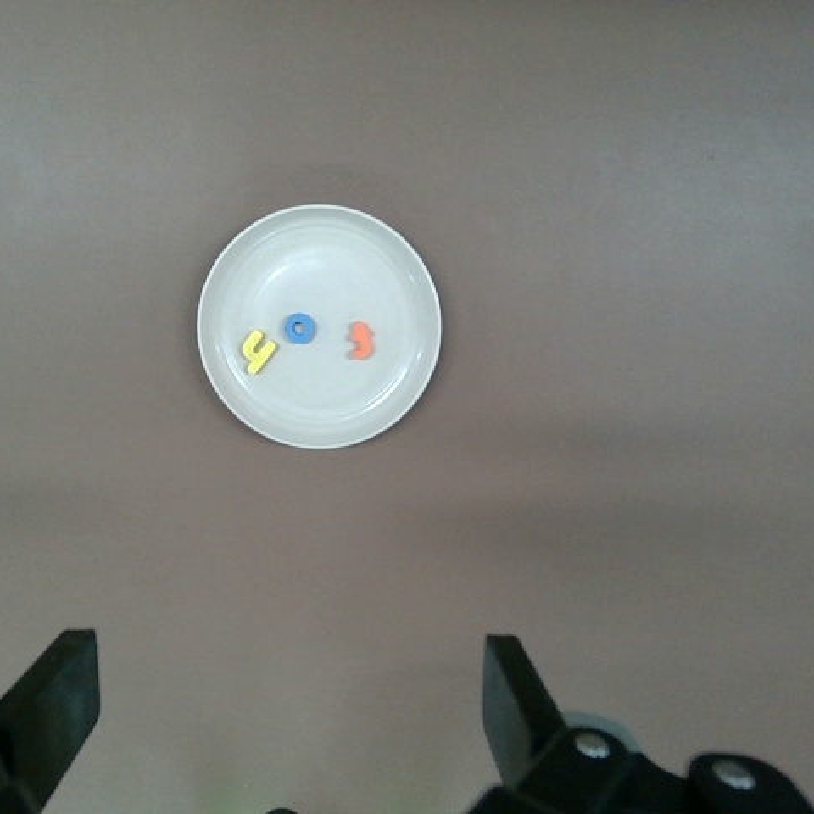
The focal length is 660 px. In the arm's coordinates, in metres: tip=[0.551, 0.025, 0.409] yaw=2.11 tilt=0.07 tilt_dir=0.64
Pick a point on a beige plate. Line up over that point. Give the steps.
Beige plate: pixel (321, 414)
Spot straight below the gripper: (319, 393)
Gap right in the picture ≈ 0.002 m
Gap up in the picture ≈ -0.019 m
Picture right, in the arm's axes = (cos(yaw), sin(yaw)) = (cos(2.11), sin(2.11)) = (-0.513, 0.858)
Picture up, in the arm's axes = (-sin(yaw), cos(yaw)) = (-0.858, -0.513)
Move = gap right * picture right + gap up * picture up = 0.002 * (-0.513, 0.858) + (-0.019) * (-0.858, -0.513) = (0.015, 0.011) m
Target = tip + move = (0.551, 0.025) + (0.015, 0.011) = (0.566, 0.036) m
Distance to move = sqrt(0.015^2 + 0.011^2) = 0.019 m
Lined up before moving (within 0.02 m)? 0.019 < 0.02, so yes
